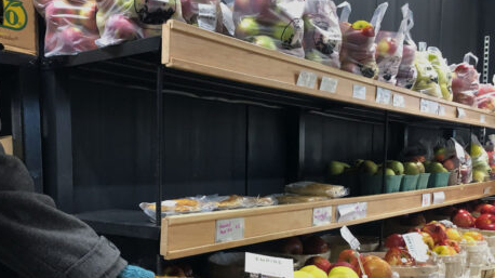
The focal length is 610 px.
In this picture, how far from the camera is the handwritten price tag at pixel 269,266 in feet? roughly 4.5 feet
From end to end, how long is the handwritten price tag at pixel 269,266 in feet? roughly 0.4 feet
